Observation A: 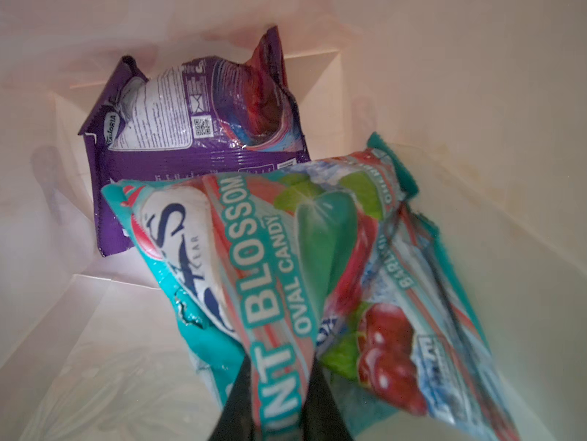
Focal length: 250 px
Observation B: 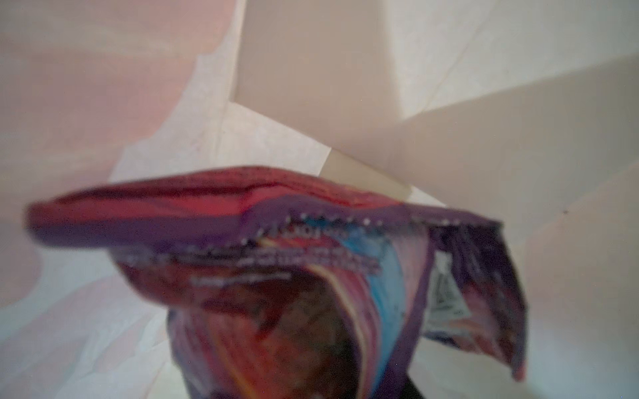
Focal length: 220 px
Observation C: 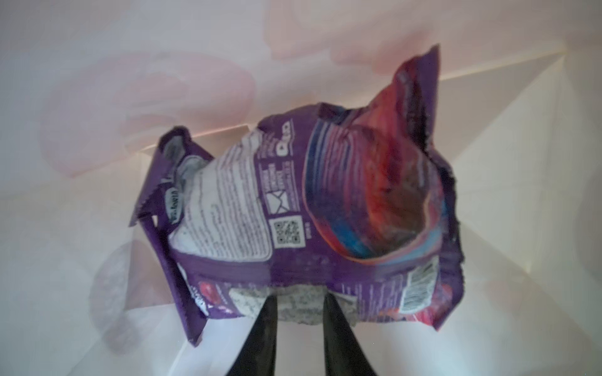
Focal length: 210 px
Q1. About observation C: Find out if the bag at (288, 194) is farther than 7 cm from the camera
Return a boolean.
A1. true

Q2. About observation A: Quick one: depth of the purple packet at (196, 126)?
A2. 13.5 cm

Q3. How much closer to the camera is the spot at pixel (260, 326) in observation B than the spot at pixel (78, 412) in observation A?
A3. 8.2 cm

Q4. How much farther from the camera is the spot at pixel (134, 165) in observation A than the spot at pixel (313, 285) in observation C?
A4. 5.4 cm

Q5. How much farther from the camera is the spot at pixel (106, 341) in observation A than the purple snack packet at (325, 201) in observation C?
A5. 7.6 cm

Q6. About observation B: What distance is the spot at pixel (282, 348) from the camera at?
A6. 5.7 cm

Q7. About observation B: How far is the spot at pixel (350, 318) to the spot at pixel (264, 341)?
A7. 2.3 cm

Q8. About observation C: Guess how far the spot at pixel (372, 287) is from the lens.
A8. 8.5 cm

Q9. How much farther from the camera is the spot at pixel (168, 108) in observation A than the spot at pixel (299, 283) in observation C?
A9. 4.3 cm

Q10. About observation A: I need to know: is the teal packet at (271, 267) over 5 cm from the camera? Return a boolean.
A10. true

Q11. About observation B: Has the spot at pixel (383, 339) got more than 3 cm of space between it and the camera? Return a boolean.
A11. true

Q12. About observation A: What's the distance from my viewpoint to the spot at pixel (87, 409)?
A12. 14.0 cm

